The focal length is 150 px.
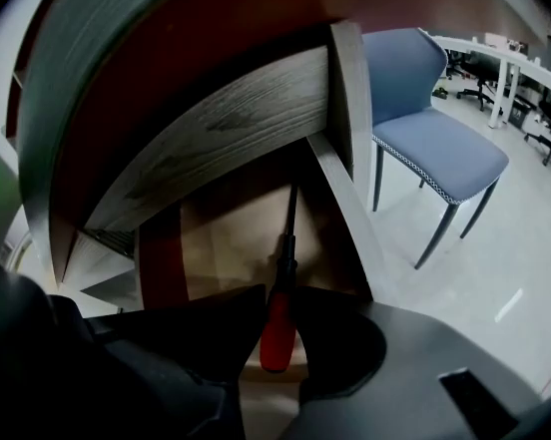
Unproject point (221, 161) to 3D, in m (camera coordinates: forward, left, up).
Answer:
(0.082, 0.032, 0.034)

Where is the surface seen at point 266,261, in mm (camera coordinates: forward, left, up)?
(127, 8, -36)

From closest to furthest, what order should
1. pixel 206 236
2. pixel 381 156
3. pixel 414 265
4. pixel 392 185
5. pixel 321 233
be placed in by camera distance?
pixel 321 233 < pixel 206 236 < pixel 381 156 < pixel 414 265 < pixel 392 185

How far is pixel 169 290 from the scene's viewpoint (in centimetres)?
13.4

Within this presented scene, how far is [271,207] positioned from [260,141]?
0.067 metres

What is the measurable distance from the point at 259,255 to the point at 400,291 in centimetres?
66.8

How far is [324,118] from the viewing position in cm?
7.1

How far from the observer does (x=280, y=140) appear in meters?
0.081

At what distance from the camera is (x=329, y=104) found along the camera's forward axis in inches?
2.37

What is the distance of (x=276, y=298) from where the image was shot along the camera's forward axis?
10.2 centimetres

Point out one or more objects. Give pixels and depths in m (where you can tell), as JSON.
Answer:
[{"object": "blue chair", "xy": [428, 126]}, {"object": "red screwdriver", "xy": [275, 329], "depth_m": 0.100}, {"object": "drawer", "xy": [221, 239], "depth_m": 0.148}]

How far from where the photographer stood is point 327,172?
0.075 m

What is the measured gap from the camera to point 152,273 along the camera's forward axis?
0.407ft

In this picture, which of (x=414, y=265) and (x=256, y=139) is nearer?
(x=256, y=139)

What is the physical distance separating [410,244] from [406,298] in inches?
9.16

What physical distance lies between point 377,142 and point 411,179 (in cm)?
49.2

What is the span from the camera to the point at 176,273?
0.491 ft
